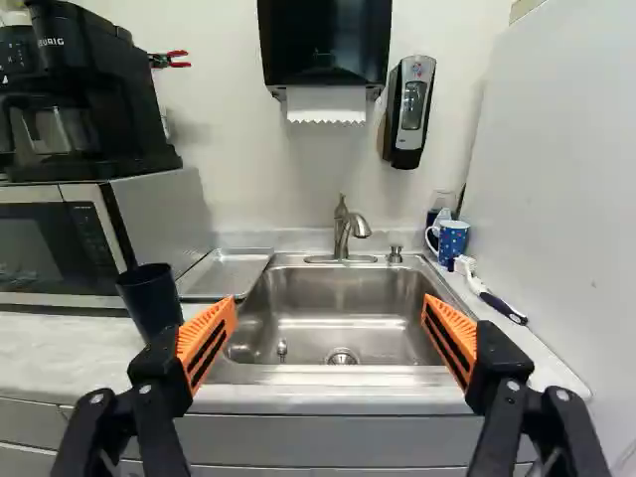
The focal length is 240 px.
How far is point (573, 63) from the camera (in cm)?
41.0
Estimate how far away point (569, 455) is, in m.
0.08
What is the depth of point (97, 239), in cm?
49.5
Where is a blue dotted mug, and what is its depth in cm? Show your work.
Location: (453, 231)
Opposite edges: (432, 250), (469, 227)
Size in pixels = sqrt((469 - 432)^2 + (250 - 227)^2) = 44 px
Actual size: about 14.0 cm
Distance from the camera = focal length * actual size / size in pixels = 240 * 14.0 / 44 = 76.4 cm
